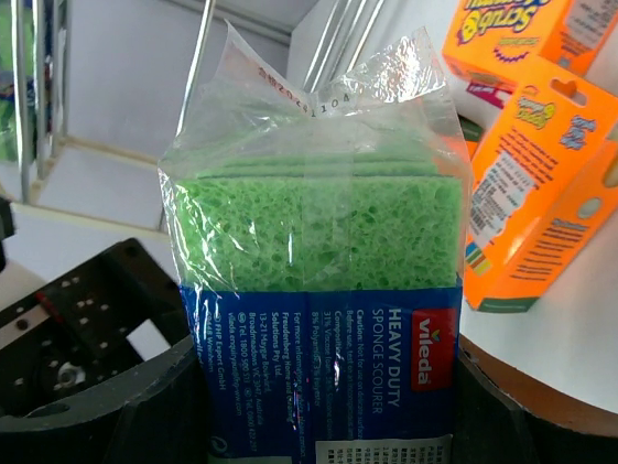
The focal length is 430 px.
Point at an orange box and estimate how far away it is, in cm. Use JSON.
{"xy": [554, 168], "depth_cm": 21.9}
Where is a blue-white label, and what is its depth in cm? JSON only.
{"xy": [329, 385], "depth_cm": 9.7}
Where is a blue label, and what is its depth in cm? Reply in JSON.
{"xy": [304, 368], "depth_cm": 9.7}
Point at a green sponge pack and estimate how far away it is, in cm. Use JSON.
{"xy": [316, 206], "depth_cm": 8.9}
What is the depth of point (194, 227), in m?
0.091
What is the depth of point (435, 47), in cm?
40.3
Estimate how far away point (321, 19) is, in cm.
68.0
